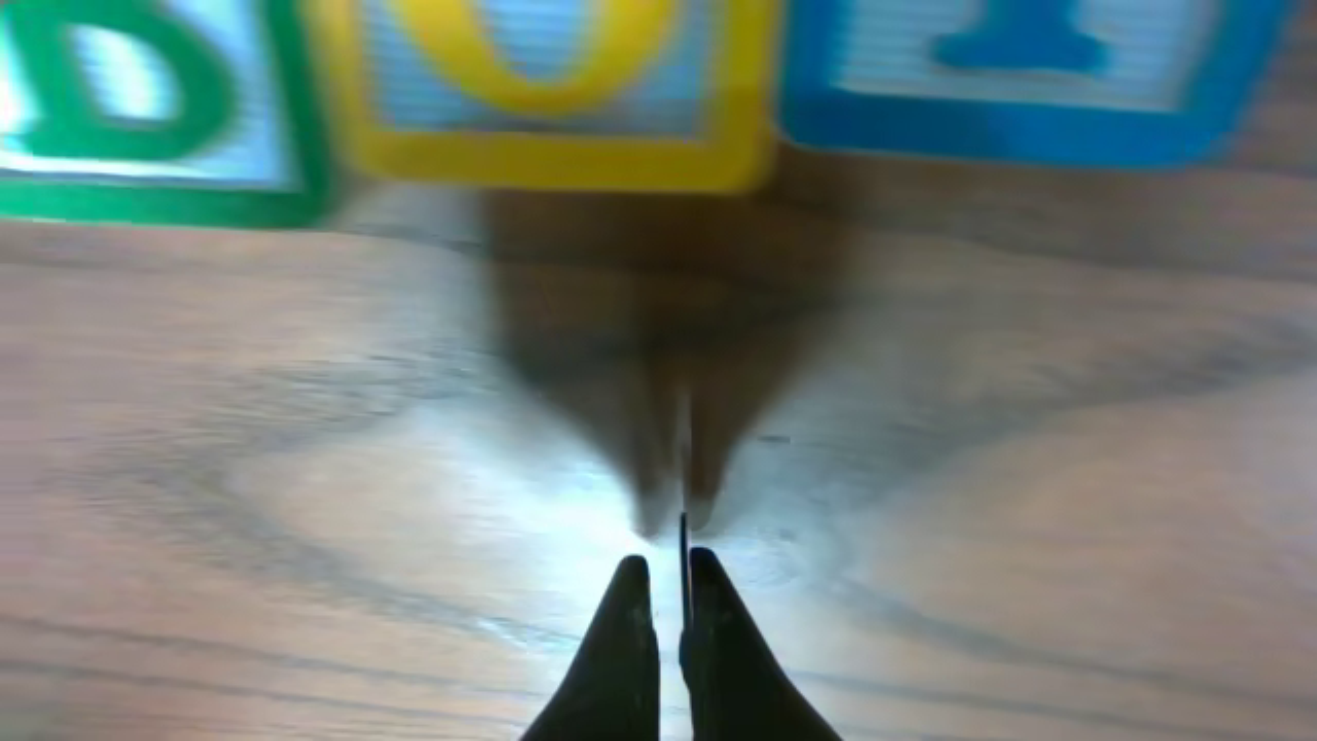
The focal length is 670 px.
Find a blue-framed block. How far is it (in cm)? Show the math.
Pixel: (1029, 73)
Edges: (782, 84), (1256, 84)
Apparent size = 1256 − 782 = 474 px
Real size ≈ 3.0 cm
Depth = focal length × real size ÷ apparent size = 670 × 3.0 ÷ 474 = 4.2 cm
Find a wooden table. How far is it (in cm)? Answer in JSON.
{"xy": [1071, 474], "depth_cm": 9.6}
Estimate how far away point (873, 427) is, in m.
0.09
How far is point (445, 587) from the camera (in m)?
0.11
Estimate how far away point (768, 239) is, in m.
0.08
